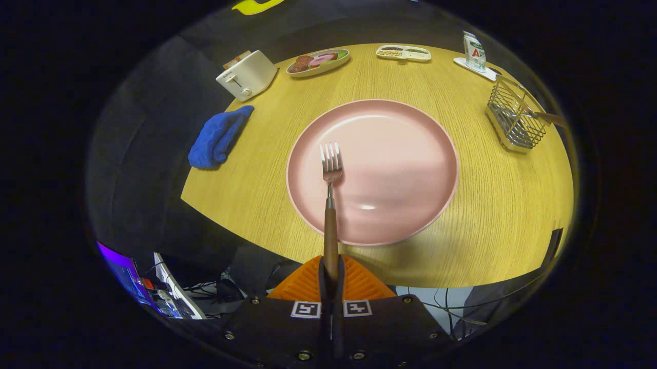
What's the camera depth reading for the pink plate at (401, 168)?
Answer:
18.9 centimetres.
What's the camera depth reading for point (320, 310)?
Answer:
6.1 centimetres.
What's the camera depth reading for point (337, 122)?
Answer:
23.5 centimetres.
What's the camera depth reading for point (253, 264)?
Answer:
65.1 centimetres.
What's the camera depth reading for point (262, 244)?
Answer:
22.8 centimetres.
